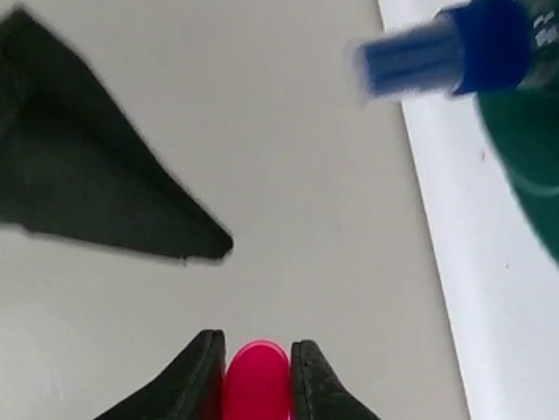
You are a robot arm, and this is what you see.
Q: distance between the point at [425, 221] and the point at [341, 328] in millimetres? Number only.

131

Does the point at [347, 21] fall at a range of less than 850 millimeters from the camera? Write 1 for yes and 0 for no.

1

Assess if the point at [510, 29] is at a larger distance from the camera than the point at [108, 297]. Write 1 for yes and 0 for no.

0

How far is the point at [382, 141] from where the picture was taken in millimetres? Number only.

599

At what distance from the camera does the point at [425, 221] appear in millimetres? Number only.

598

